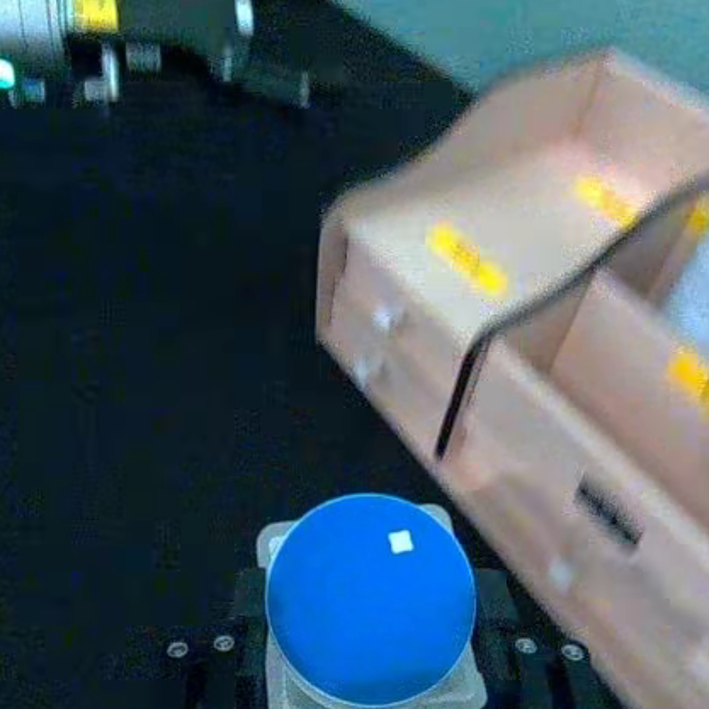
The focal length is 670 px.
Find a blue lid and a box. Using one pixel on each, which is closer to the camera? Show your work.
Blue lid: pixel (371, 589), depth ≈ 15.0 cm
Box: pixel (692, 550), depth ≈ 22.5 cm
Compare the depths: 15.0 < 22.5
Answer: blue lid
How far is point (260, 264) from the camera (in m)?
0.438
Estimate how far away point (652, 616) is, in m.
0.254
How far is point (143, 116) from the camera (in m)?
0.543
